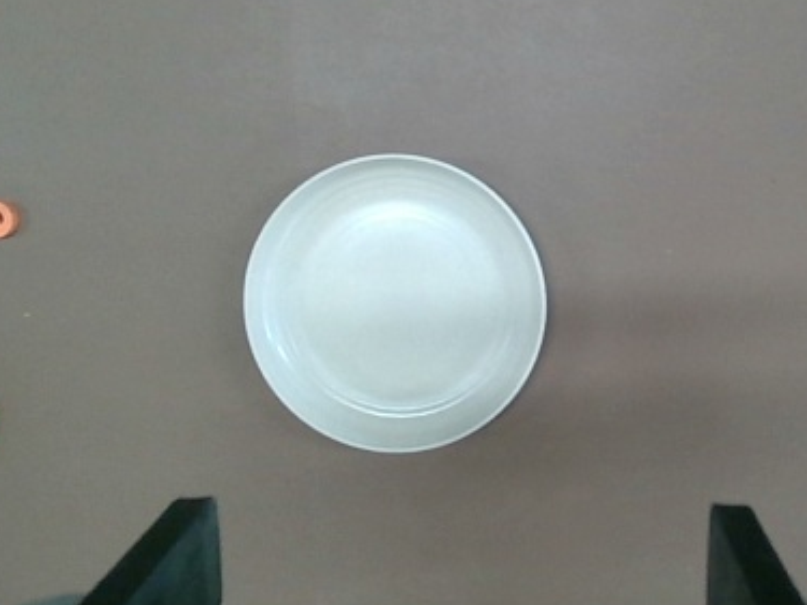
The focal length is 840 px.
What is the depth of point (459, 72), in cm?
55.7
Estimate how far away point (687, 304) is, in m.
0.572
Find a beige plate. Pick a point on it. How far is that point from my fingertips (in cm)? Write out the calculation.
Where the fingertips would meet: at (471, 522), depth ≈ 16.4 cm
Beige plate: at (392, 302), depth ≈ 56.5 cm
Forward = object depth - fingertip depth = 56.5 - 16.4 = 40.1 cm
Right of the fingertips ≈ -8.0 cm
Down from the fingertips ≈ -0.3 cm
Straight-line distance = √(forward² + right² + down²) = √(40.1² + (-8.0)² + (-0.3)²) = 40.9 cm
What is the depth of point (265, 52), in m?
0.555
